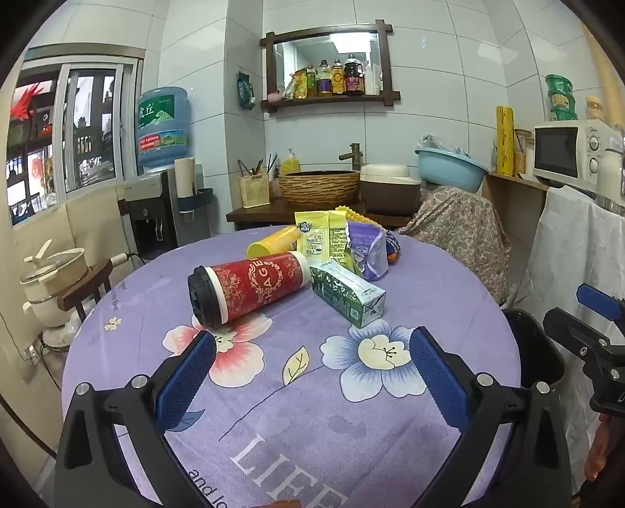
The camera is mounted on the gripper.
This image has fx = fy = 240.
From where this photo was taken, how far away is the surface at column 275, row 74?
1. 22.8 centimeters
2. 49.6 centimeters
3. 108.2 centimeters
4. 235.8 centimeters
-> 3
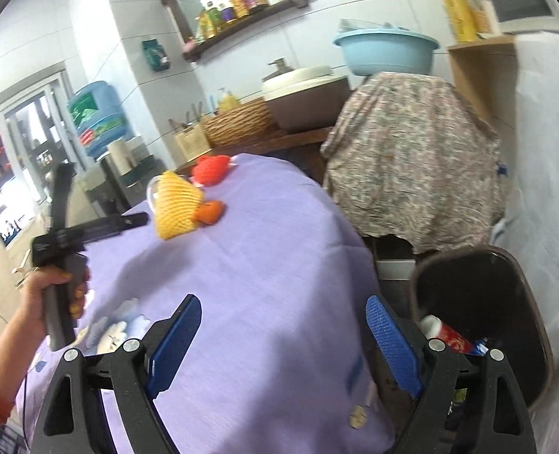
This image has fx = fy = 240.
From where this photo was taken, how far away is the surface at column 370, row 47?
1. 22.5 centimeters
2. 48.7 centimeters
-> 2
